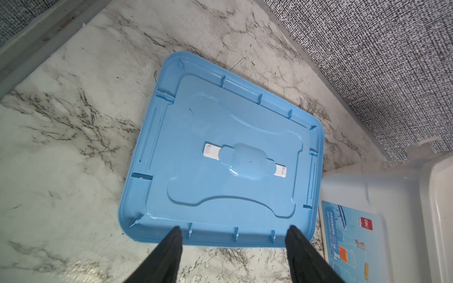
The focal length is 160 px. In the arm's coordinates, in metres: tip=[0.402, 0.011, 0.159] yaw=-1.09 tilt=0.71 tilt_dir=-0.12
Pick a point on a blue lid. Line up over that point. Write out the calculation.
Blue lid: pixel (220, 147)
Where the gripper would land: (186, 193)
Offset right in the image ~ 0.053 m
Offset up in the image ~ 0.065 m
Image right, in the arm's axes = (cos(yaw), sin(yaw)) = (cos(-1.09), sin(-1.09)) = (0.462, -0.887)
Image up, in the arm's axes = (-sin(yaw), cos(yaw)) = (0.887, 0.462)
Move = offset right * image right + offset up * image up = 0.053 * (0.462, -0.887) + 0.065 * (0.887, 0.462) = (0.082, -0.017) m
New position = tip + move = (0.402, 0.011) + (0.082, -0.017) = (0.484, -0.006) m
Distance to move = sqrt(0.082**2 + (-0.017)**2) = 0.084 m
Lined up before the move (within 0.02 m)? 0.084 >= 0.02, so no
